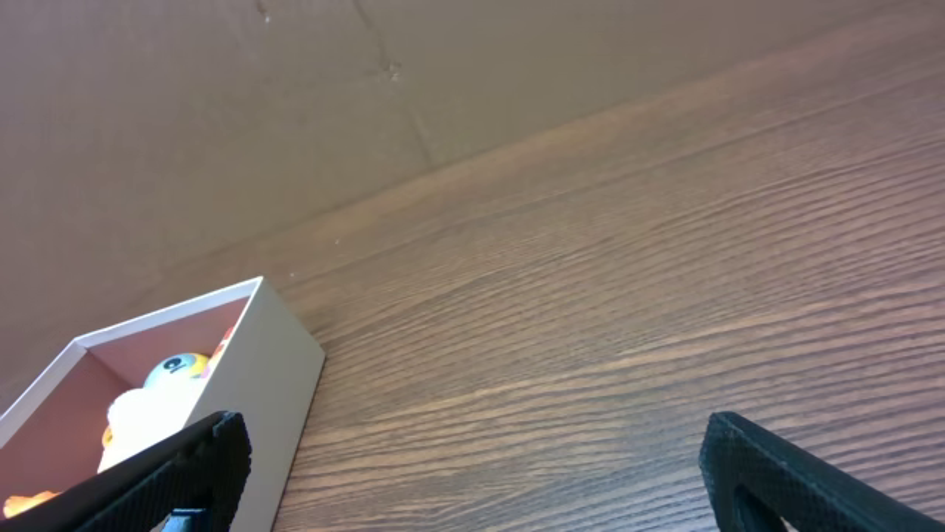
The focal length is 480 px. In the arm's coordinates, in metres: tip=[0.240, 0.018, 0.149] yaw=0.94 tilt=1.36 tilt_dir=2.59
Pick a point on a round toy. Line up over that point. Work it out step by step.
Round toy: pixel (182, 368)
Going straight down, the gripper lands: below the image
Gap right in the image ≈ -0.285 m
Gap up in the image ≈ 0.190 m
Image right, in the arm's axes = (cos(yaw), sin(yaw)) = (cos(0.94), sin(0.94)) = (0.590, 0.808)
Image up, in the arm's axes = (-sin(yaw), cos(yaw)) = (-0.808, 0.590)
Move = gap right · image right + gap up · image up = -0.285 · (0.590, 0.808) + 0.190 · (-0.808, 0.590) = (-0.322, -0.118) m
Goal = tip + move = (0.240, 0.018) + (-0.322, -0.118) = (-0.082, -0.100) m
Distance to move = √((-0.322)² + (-0.118)²) = 0.343 m
Lined up before moving (within 0.02 m)? 0.343 ≥ 0.02, so no
